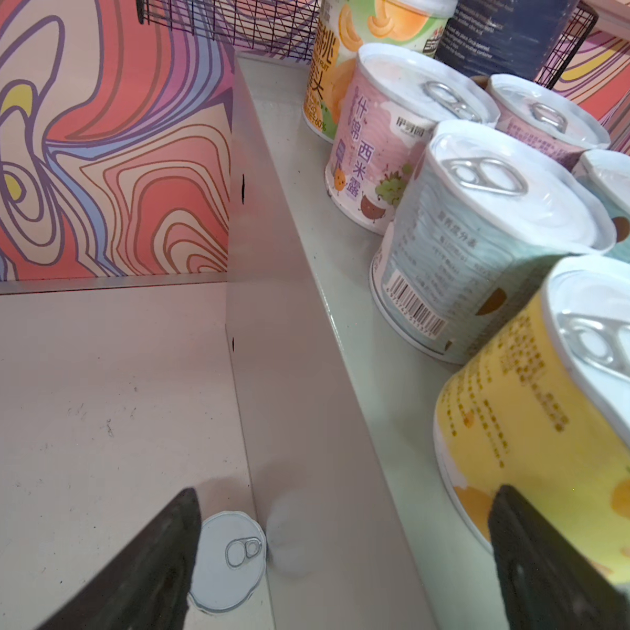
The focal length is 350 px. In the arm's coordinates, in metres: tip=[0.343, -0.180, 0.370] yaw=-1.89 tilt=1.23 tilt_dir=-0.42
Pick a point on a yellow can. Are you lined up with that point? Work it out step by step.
Yellow can: at (615, 405)
Spot straight below the gripper: (238, 620)
Gap right in the picture ≈ 0.044 m
Gap up in the picture ≈ 0.009 m
Picture right, in the arm's axes = (cos(yaw), sin(yaw)) = (cos(-1.89), sin(-1.89)) = (-0.314, -0.949)
Picture up, in the arm's axes = (-sin(yaw), cos(yaw)) = (0.949, -0.314)
Move = gap right · picture right + gap up · picture up = 0.044 · (-0.314, -0.949) + 0.009 · (0.949, -0.314) = (-0.005, -0.045) m
Goal = tip + move = (0.343, -0.180) + (-0.005, -0.045) = (0.338, -0.225) m
Distance to move = √((-0.005)² + (-0.045)²) = 0.045 m
Lined up (within 0.02 m)? 0.045 ≥ 0.02, so no
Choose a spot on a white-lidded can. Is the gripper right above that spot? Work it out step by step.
White-lidded can: at (495, 213)
Spot straight below the gripper: (238, 620)
Gap right in the picture ≈ 0.032 m
Gap up in the picture ≈ 0.065 m
Picture right, in the arm's axes = (cos(yaw), sin(yaw)) = (cos(-1.89), sin(-1.89)) = (-0.314, -0.949)
Picture up, in the arm's axes = (-sin(yaw), cos(yaw)) = (0.949, -0.314)
Move = gap right · picture right + gap up · picture up = 0.032 · (-0.314, -0.949) + 0.065 · (0.949, -0.314) = (0.052, -0.051) m
Goal = tip + move = (0.343, -0.180) + (0.052, -0.051) = (0.395, -0.231) m
Distance to move = √(0.052² + (-0.051)²) = 0.073 m
Lined up (within 0.02 m)? 0.073 ≥ 0.02, so no
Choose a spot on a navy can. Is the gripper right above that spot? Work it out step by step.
Navy can: at (503, 35)
Spot straight below the gripper: (238, 620)
Gap right in the picture ≈ 0.078 m
Gap up in the picture ≈ 0.227 m
Picture right, in the arm's axes = (cos(yaw), sin(yaw)) = (cos(-1.89), sin(-1.89)) = (-0.314, -0.949)
Picture up, in the arm's axes = (-sin(yaw), cos(yaw)) = (0.949, -0.314)
Move = gap right · picture right + gap up · picture up = 0.078 · (-0.314, -0.949) + 0.227 · (0.949, -0.314) = (0.191, -0.145) m
Goal = tip + move = (0.343, -0.180) + (0.191, -0.145) = (0.534, -0.325) m
Distance to move = √(0.191² + (-0.145)²) = 0.240 m
Lined up (within 0.02 m)? 0.240 ≥ 0.02, so no
